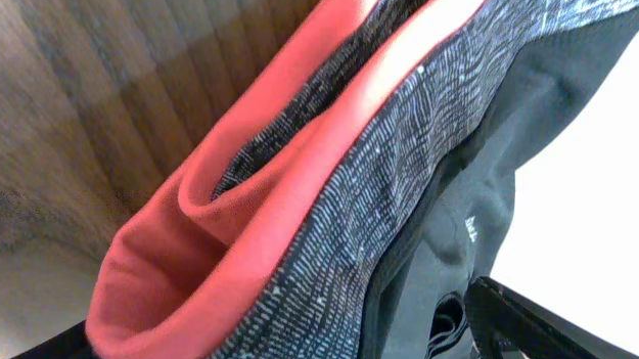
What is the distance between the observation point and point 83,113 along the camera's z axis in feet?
0.209

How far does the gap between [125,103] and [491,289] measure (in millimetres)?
95

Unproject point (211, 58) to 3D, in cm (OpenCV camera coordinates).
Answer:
(-2.4, -2.7, 7.4)

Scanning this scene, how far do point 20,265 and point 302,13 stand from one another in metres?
0.084

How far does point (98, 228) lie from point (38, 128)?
26 millimetres

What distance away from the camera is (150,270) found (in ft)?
0.243

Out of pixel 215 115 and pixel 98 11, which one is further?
pixel 215 115

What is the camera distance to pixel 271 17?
0.256 ft

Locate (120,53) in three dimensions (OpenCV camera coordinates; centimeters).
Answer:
(-3.8, -2.4, 6.3)

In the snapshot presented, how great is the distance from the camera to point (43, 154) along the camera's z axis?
0.063 m

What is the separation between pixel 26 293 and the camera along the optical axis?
0.239ft

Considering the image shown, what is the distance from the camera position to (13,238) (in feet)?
0.218

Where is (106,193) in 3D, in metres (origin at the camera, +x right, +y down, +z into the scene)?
(-0.047, 0.003, 0.073)

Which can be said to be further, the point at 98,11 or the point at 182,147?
the point at 182,147

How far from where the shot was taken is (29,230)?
0.067 metres

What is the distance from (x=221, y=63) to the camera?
0.076 meters

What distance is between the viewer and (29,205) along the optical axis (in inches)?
2.57

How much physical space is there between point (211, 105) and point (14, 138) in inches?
1.43

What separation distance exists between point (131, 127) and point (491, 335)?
9.7cm

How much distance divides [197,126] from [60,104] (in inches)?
1.03
